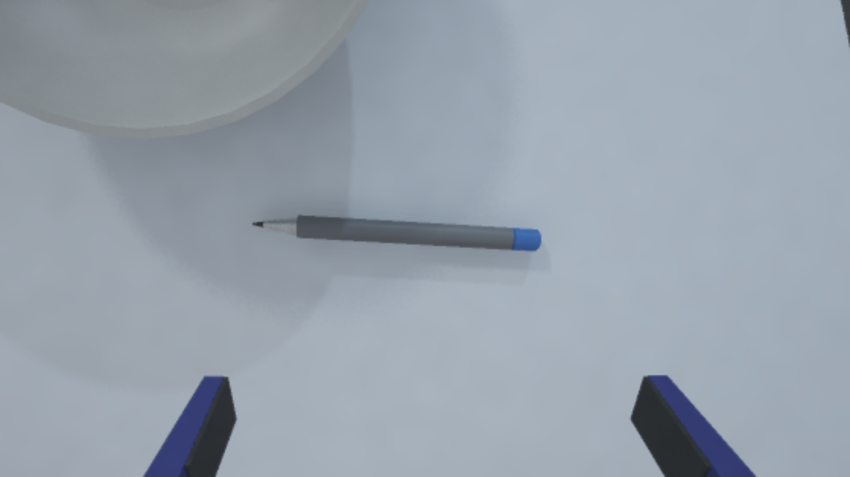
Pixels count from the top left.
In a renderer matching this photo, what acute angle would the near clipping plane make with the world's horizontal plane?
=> 10°.
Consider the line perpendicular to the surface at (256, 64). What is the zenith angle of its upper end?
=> 43°.
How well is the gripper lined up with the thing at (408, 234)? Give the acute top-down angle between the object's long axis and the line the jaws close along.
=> 4°.
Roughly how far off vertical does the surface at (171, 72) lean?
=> 51°.
